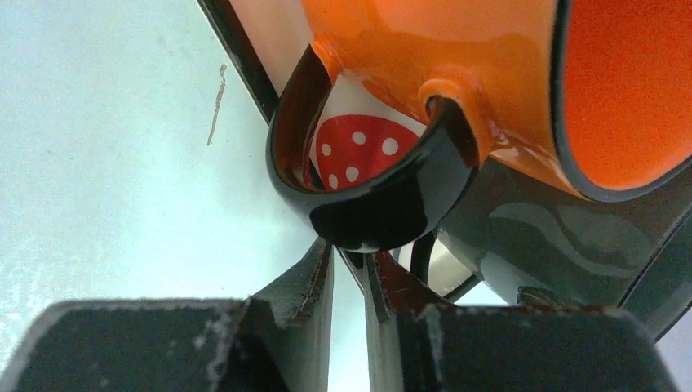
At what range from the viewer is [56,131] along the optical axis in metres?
0.092

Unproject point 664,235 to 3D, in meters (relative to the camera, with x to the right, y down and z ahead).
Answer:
(0.073, 0.009, 0.080)

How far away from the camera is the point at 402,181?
2.10 inches

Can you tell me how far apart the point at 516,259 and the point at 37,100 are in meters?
0.141

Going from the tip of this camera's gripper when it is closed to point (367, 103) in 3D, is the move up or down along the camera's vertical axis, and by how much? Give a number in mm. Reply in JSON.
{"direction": "up", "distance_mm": 51}

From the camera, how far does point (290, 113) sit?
8.6 cm

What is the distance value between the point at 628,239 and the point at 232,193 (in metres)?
0.117

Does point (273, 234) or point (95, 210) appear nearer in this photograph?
point (95, 210)

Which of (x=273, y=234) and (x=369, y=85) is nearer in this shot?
(x=369, y=85)

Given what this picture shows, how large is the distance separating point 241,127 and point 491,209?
0.285 feet

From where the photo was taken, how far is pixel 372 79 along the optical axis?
8.8 cm

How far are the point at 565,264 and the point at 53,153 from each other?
144 millimetres

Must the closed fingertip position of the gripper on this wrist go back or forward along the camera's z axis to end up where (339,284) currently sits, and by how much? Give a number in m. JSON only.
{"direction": "forward", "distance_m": 0.021}

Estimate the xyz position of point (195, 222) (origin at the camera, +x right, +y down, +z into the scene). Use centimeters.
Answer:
(-5.4, 0.9, 12.2)

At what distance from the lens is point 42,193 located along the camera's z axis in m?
0.097

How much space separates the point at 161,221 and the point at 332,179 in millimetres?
60

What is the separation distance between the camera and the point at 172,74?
0.326ft

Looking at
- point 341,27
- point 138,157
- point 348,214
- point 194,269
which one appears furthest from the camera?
point 194,269

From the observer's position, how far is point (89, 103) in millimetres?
93

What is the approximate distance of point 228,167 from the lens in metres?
0.119

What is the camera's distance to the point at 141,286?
122mm

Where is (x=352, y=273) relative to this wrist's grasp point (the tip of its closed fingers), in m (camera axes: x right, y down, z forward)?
(0.002, 0.020, 0.019)

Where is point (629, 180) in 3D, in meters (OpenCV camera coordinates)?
(0.053, -0.003, 0.065)

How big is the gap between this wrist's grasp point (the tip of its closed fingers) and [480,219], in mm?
55

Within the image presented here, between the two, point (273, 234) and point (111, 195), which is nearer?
point (111, 195)

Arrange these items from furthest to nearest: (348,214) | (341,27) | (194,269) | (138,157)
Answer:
1. (194,269)
2. (138,157)
3. (341,27)
4. (348,214)

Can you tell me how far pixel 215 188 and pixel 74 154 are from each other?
40 millimetres
